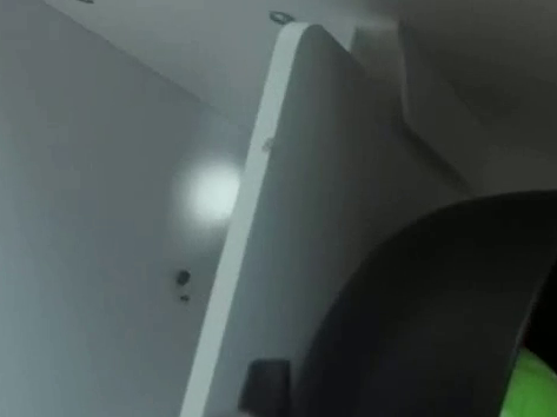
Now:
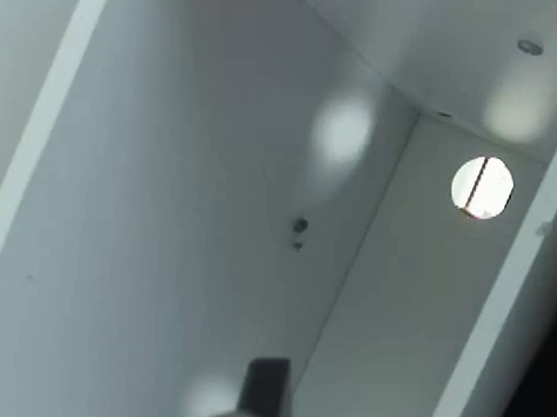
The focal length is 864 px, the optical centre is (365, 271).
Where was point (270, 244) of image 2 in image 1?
[150, 297]
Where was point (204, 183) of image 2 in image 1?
[48, 231]
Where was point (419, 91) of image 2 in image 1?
hidden
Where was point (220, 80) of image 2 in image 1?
[41, 127]
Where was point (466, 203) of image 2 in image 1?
hidden
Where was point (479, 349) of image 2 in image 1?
[228, 275]
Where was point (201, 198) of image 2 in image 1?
[49, 247]
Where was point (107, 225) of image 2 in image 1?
out of view
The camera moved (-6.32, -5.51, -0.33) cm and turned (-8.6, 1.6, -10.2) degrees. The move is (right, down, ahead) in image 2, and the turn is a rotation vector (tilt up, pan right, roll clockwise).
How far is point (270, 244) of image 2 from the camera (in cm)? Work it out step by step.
Match in image 1: (150, 297)
Lens distortion: small
With the camera's turn undone = (150, 297) rotated by (8.6, -1.6, 10.2) degrees = (132, 126)
Disparity in x = 132 - 270 = -138 px
Pixels from centre = 132 - 365 = -233 px
Depth = (focal length · move right - pixels from centre · move ahead) / disparity = (864 · (-6.32) - (-233) · (-0.33)) / (-138) = (-5460.48 - 76.89) / (-138) = -5537.37 / (-138) = 40.1 cm
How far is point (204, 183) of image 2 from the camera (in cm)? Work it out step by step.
Match in image 1: (48, 231)
Lens distortion: small
With the camera's turn undone = (48, 231) rotated by (8.6, -1.6, 10.2) degrees = (37, 38)
Disparity in x = 37 - 204 = -167 px
Pixels from centre = 37 - 365 = -328 px
Depth = (focal length · move right - pixels from centre · move ahead) / disparity = (864 · (-6.32) - (-328) · (-0.33)) / (-167) = (-5460.48 - 108.24) / (-167) = -5568.72 / (-167) = 33.3 cm
